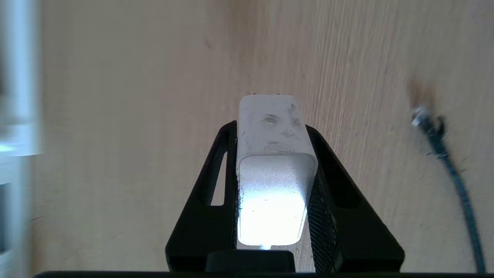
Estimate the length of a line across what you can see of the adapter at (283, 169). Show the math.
Actual size ≈ 2.9 cm
Edge pixels: (237, 169), (317, 169)
Size in the image = 317 − 237 = 80 px
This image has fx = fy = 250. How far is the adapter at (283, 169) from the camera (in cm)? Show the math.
Distance = focal length × actual size ÷ size in the image = 250 × 2.9 ÷ 80 = 9.1 cm
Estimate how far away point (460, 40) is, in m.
0.180
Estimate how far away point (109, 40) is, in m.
0.180
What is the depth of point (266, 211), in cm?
10.1
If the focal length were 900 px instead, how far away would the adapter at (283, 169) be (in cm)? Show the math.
Distance = focal length × actual size ÷ size in the image = 900 × 2.9 ÷ 80 = 32.6 cm
